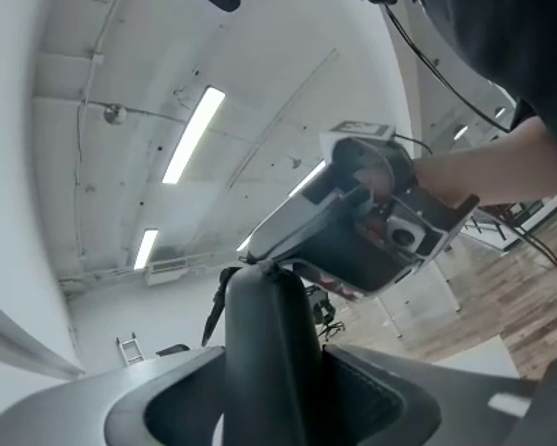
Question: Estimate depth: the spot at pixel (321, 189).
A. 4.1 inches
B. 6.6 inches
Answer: B

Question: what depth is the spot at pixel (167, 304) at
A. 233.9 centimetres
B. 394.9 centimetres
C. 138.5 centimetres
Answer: B

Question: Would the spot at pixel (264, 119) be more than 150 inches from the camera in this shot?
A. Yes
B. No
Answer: B

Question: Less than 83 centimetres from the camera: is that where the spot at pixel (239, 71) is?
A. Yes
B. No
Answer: B

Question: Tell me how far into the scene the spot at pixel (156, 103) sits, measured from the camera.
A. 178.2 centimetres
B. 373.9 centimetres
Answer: A

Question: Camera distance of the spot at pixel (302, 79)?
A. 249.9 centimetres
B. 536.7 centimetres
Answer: A

